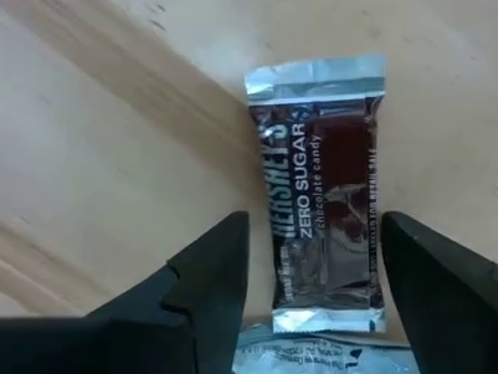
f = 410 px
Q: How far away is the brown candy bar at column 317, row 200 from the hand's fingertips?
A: I'd put it at 1.5 cm.
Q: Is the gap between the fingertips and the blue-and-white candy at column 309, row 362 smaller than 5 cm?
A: yes
